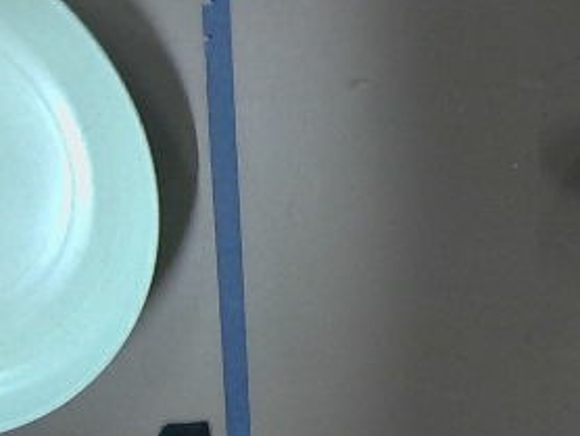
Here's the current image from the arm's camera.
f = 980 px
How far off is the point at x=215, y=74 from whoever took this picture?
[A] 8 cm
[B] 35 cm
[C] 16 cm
B

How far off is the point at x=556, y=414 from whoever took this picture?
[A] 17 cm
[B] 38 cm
B

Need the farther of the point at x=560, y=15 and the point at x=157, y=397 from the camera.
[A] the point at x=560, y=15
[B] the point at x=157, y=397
B

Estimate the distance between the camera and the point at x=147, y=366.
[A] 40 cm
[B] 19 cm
A

